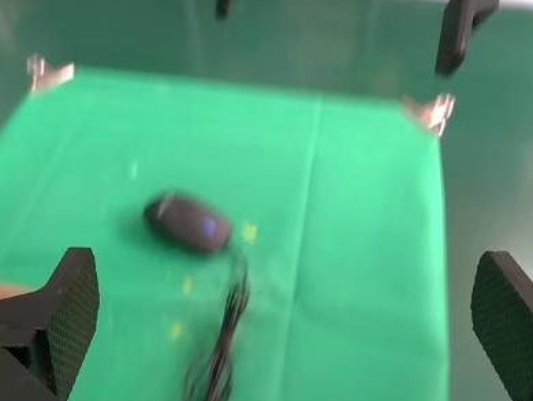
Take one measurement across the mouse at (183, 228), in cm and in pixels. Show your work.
Real size ≈ 5.7 cm
Opposite edges: (176, 244), (198, 200)
Size in pixels = √((198 − 176)² + (244 − 200)²) = 49 px
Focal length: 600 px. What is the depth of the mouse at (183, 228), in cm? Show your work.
Depth = focal length × real size ÷ size in pixels = 600 × 5.7 ÷ 49 = 69.8 cm
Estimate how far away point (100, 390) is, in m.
0.573
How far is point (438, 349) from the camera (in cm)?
61.2
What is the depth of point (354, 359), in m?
0.602
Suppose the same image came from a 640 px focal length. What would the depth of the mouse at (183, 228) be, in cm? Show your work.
Depth = focal length × real size ÷ size in pixels = 640 × 5.7 ÷ 49 = 74.4 cm
